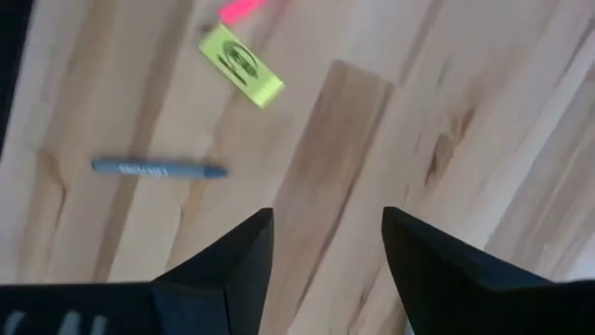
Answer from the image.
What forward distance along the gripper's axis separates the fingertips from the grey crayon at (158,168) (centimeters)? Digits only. 8.4
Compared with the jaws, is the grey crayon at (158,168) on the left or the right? left
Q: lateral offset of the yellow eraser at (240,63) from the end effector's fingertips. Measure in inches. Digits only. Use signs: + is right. -1.9
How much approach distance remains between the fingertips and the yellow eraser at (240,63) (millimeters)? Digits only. 87
